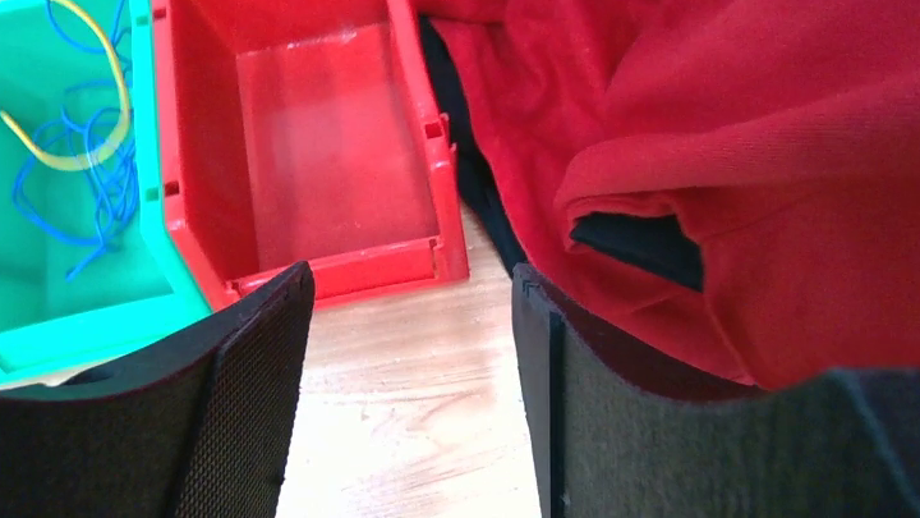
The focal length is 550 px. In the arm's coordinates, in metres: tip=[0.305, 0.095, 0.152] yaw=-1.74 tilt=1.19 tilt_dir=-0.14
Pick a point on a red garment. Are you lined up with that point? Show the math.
Red garment: pixel (717, 56)
Going straight down, the gripper lands at: (448, 331)
Gap right in the image ≈ 0.084 m
Gap up in the image ≈ 0.056 m
Image right, in the arm's axes = (cos(yaw), sin(yaw)) = (cos(-1.74), sin(-1.74)) = (-0.168, -0.986)
Image up, in the arm's axes = (-sin(yaw), cos(yaw)) = (0.986, -0.168)
Move = gap right × image right + gap up × image up = 0.084 × (-0.168, -0.986) + 0.056 × (0.986, -0.168) = (0.041, -0.092) m
New position = tip + move = (0.305, 0.095) + (0.041, -0.092) = (0.346, 0.003) m
Length of the move = √(0.041² + (-0.092)²) = 0.101 m
Lined up (within 0.02 m)? 0.101 ≥ 0.02, so no
